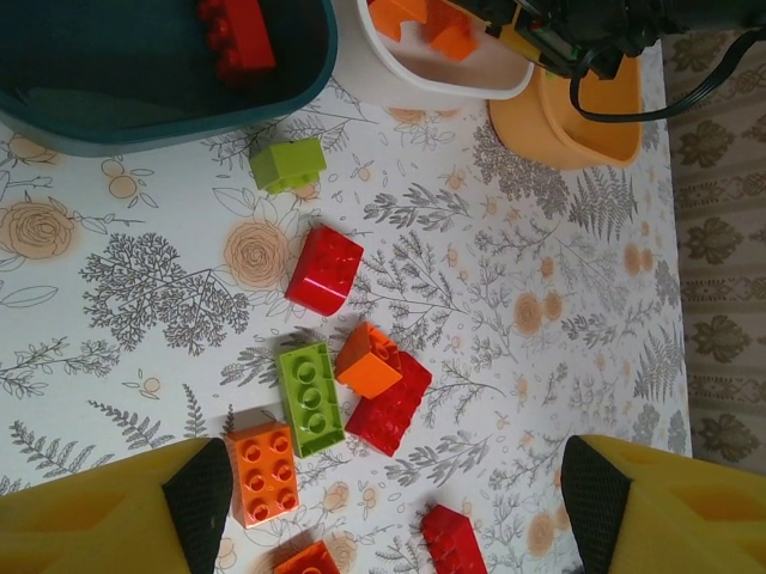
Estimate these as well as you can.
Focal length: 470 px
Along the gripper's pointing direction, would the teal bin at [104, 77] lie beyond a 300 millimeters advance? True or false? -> False.
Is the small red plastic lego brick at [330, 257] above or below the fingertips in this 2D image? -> In the 2D image, the small red plastic lego brick at [330, 257] is above the fingertips.
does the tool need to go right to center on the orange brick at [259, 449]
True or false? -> False.
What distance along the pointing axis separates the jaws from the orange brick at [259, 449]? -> Approximately 12 centimeters.
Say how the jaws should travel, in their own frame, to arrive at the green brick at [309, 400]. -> In the tool frame, the offset from the fingertips to the green brick at [309, 400] is 5 centimeters left, 11 centimeters down and 16 centimeters forward.
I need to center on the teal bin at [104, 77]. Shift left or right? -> The answer is left.
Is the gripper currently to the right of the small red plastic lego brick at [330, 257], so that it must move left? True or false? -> True.
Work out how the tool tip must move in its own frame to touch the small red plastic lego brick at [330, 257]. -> It's 4 centimeters left, 4 centimeters down and 19 centimeters forward.
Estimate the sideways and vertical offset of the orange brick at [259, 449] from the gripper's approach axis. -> The sideways and vertical offset from the gripper's axis to the orange brick at [259, 449] is 7 centimeters left and 11 centimeters down.
